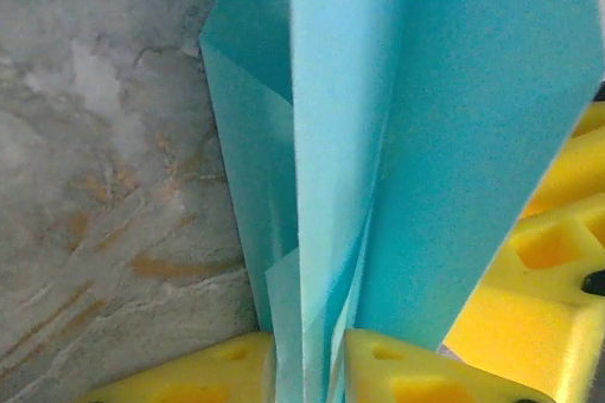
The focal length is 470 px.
**Question:** To aim straight at the paper plane at (413, 85), how far up or down in the gripper frame should the gripper travel?
**Answer:** up 2.1 in

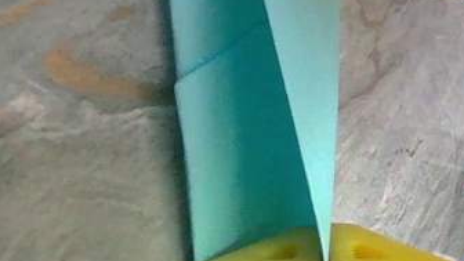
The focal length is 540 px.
**Question:** To aim straight at the paper at (252, 133), how far up or down in the gripper frame should the gripper travel?
**Answer:** up 1.0 in

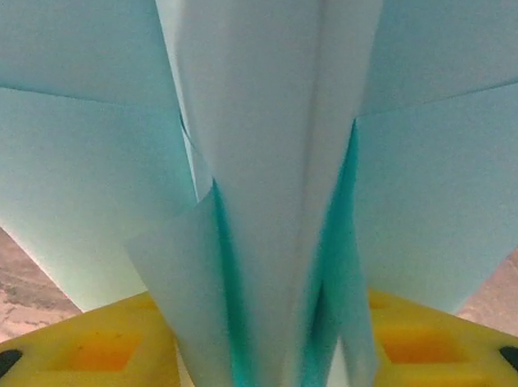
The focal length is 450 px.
**Question:** To aim straight at the plane at (257, 114), how far up or down in the gripper frame should the gripper travel?
**Answer:** up 1.6 in

